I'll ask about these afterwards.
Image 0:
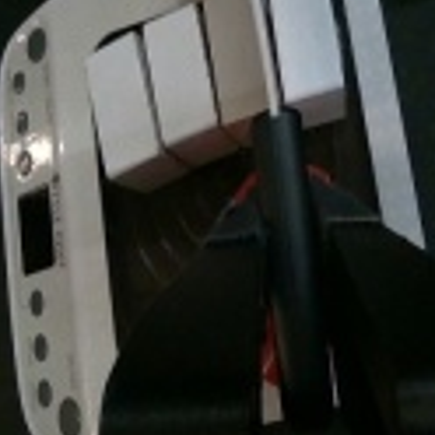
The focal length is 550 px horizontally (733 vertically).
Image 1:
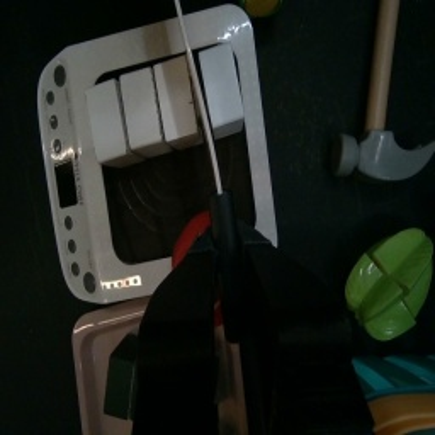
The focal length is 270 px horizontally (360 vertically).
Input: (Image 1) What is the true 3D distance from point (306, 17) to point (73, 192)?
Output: Roughly 9.1 inches.
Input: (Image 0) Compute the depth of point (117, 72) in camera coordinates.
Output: Roughly 8.7 inches.
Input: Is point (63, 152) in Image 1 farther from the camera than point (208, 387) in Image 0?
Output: Yep.
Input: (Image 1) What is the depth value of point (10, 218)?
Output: Roughly 9.9 inches.
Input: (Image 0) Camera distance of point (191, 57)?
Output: Roughly 8.3 inches.
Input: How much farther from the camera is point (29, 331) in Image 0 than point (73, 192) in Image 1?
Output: 1.6 inches.
